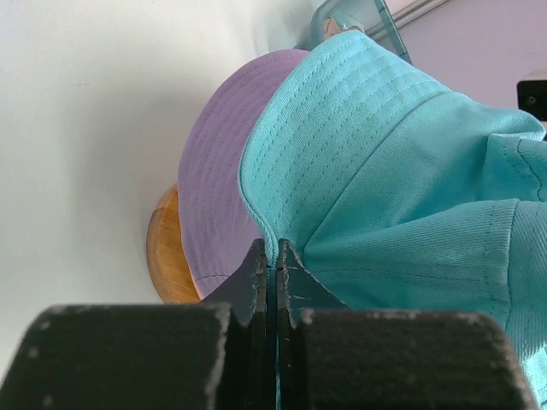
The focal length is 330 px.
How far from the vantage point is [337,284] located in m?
0.17

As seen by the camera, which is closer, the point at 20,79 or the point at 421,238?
the point at 421,238

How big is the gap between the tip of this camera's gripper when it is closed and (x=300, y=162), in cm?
4.8

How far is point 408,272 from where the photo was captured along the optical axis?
0.16m

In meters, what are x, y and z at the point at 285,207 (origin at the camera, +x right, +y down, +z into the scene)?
(0.006, 0.002, 0.169)

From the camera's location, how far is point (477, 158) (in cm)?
20.9

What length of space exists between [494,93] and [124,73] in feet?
2.27

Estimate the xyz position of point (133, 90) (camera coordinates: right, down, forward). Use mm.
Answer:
(-128, -102, 304)

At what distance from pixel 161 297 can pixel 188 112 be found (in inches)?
7.29

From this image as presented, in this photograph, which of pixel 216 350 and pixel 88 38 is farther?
pixel 88 38

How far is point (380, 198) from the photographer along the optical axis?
0.611 feet

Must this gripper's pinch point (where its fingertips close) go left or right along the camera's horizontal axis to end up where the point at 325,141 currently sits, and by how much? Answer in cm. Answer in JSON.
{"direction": "right", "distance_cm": 3.0}

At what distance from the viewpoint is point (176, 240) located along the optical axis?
0.29 metres

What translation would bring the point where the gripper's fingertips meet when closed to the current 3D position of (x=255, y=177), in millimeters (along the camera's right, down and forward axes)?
(-6, -29, 5)

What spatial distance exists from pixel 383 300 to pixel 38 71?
0.940 ft

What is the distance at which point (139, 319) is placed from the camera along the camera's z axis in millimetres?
33

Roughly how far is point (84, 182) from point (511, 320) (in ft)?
0.93

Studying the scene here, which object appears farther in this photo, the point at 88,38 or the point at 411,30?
the point at 411,30

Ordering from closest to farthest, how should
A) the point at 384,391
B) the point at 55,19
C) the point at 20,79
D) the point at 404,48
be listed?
the point at 384,391 → the point at 20,79 → the point at 55,19 → the point at 404,48

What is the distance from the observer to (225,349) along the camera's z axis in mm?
35

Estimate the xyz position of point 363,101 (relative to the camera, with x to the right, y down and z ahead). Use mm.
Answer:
(52, -58, 191)

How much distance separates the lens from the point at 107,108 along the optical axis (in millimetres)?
282

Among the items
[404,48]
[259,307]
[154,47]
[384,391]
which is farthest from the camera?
[404,48]

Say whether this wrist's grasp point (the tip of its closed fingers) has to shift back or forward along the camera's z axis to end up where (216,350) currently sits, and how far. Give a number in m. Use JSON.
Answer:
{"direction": "back", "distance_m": 0.118}

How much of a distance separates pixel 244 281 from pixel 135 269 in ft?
0.68

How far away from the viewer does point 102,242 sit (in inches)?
10.15

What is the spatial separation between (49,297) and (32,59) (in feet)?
0.57
